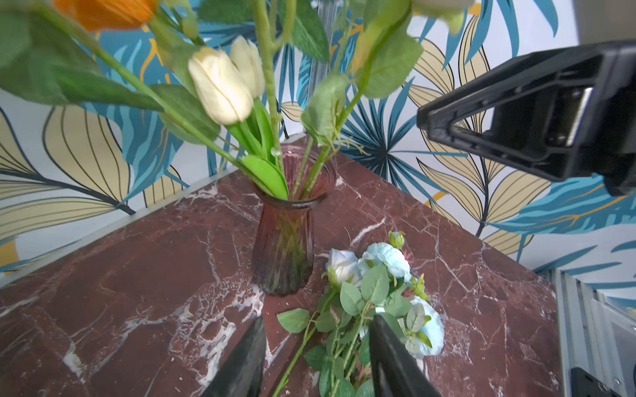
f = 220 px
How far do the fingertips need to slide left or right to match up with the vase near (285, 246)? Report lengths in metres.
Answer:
0.042m left
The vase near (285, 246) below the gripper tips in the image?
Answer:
no
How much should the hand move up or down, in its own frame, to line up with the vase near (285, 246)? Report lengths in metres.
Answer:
0.095m down
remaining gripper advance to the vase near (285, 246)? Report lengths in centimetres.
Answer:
around 16.8cm
